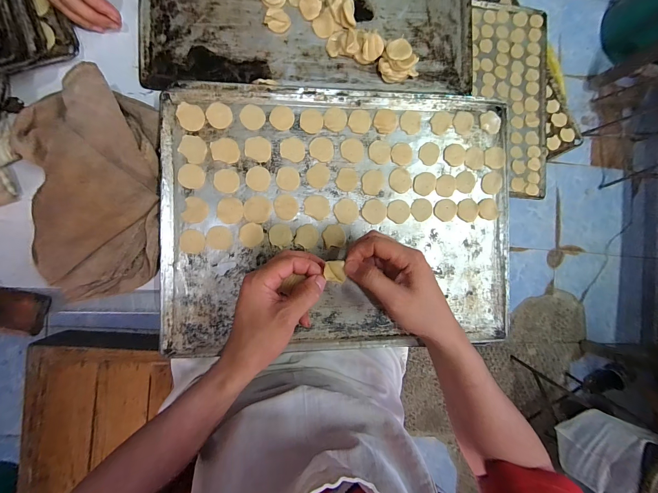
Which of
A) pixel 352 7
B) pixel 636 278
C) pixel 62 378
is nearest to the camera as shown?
pixel 352 7

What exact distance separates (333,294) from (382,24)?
38.8 centimetres

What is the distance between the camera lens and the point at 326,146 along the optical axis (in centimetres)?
38.2

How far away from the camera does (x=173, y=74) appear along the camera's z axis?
382mm

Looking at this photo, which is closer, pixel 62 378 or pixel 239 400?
pixel 239 400

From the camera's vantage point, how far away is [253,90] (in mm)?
369

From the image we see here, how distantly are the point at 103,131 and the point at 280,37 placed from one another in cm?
25.5

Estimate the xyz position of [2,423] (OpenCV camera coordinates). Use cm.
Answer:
(-120.2, 65.2, 106.5)

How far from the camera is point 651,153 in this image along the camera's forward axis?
130.2 cm

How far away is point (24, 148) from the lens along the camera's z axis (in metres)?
0.33

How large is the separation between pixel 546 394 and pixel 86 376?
1704mm

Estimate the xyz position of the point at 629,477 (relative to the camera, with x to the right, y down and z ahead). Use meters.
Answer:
(0.832, 0.640, 0.801)

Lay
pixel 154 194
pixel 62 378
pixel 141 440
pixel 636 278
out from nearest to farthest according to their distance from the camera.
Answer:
pixel 141 440 < pixel 154 194 < pixel 62 378 < pixel 636 278

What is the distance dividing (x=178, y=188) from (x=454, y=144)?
368 millimetres

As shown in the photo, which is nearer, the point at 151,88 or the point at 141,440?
the point at 141,440

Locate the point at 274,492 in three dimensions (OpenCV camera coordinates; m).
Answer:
(-0.048, 0.216, 0.253)

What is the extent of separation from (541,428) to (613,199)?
3.591ft

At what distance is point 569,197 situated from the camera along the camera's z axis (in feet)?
4.27

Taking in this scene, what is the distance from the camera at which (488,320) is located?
0.40 metres

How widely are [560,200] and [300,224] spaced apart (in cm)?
141.6

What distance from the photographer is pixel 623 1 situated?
1302 mm

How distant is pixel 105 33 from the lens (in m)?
0.37
